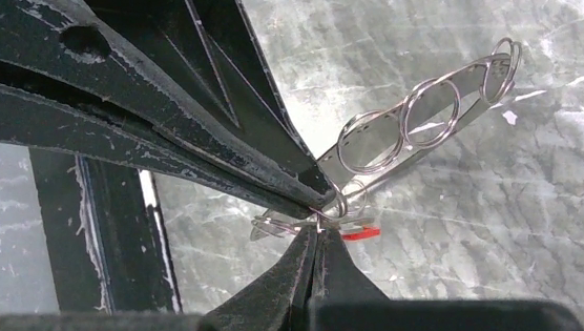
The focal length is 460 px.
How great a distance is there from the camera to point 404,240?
275 mm

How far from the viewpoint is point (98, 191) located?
381 mm

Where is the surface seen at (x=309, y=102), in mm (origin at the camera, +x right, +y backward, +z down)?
(12, -307, -42)

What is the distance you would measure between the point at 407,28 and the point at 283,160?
0.182m

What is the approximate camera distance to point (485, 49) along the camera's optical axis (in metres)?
0.259

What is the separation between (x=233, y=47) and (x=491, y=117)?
16.9 cm

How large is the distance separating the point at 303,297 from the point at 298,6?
263 mm

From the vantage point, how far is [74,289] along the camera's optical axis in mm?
385

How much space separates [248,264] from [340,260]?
0.727 ft

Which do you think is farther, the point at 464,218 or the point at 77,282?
the point at 77,282

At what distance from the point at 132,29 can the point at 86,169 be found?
283 mm

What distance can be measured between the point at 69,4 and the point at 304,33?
0.225m

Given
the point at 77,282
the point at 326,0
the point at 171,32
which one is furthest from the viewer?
the point at 77,282

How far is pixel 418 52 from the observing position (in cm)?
27.7

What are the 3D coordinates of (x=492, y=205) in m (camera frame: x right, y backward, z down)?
(0.116, -0.253, 0.023)

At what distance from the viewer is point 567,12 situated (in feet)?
0.791

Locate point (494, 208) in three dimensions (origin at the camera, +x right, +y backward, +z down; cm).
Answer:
(11.7, -25.3, 2.5)

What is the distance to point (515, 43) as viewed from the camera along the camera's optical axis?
0.827 ft

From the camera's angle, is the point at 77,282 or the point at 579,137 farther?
the point at 77,282

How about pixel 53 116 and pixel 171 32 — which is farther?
pixel 171 32

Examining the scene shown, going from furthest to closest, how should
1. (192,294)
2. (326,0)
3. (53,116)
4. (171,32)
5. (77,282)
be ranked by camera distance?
1. (77,282)
2. (192,294)
3. (326,0)
4. (171,32)
5. (53,116)

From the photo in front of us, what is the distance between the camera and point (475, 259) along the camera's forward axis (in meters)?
0.256

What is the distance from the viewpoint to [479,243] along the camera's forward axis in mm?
256
